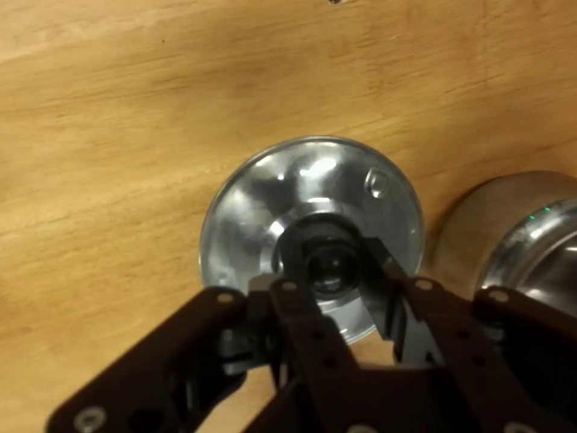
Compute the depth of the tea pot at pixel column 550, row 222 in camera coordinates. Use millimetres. 233 mm
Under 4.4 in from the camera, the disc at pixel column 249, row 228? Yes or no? No
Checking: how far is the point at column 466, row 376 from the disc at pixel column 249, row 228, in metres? 0.101 m
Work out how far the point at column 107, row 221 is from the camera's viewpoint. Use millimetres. 250 mm
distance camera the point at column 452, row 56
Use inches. 10.0 in
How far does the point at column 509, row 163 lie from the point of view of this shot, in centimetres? 28.8 cm
